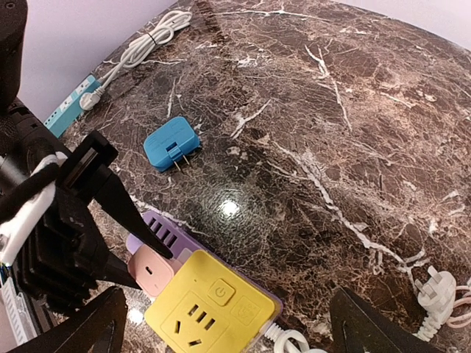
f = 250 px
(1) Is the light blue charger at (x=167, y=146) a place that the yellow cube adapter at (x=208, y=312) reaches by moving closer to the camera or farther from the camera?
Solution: farther
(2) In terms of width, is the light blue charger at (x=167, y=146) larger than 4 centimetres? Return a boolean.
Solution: true
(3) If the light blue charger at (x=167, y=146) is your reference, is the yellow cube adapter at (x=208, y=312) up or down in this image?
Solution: down
